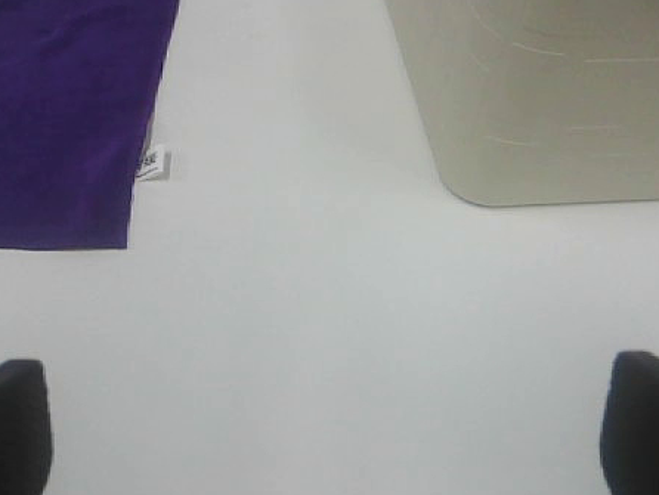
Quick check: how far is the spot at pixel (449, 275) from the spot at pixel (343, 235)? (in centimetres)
Roughly 7cm

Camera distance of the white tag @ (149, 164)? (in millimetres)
Roughly 472mm

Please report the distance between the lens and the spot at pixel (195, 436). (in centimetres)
Roughly 37cm

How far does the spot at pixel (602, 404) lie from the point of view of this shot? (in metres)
Roughly 0.40m

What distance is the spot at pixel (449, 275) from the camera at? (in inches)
Roughly 17in

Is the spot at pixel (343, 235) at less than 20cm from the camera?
No

